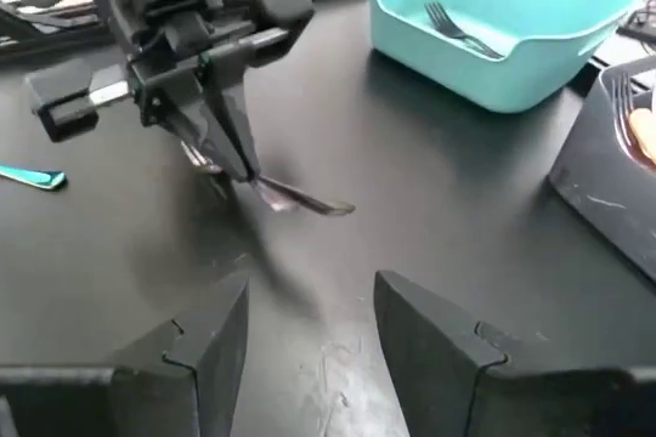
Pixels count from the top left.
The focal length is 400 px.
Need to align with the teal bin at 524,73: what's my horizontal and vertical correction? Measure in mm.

Approximately 183 mm right and 57 mm up.

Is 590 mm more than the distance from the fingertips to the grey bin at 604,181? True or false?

True

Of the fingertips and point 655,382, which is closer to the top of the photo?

The fingertips are nearer the top of the photo than point 655,382.

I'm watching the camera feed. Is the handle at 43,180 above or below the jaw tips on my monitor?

The handle at 43,180 appears above the jaw tips in the photo.

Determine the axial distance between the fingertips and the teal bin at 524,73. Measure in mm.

I'd say 231 mm.

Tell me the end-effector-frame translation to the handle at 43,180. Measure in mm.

Go 198 mm left, 24 mm down and 212 mm forward.

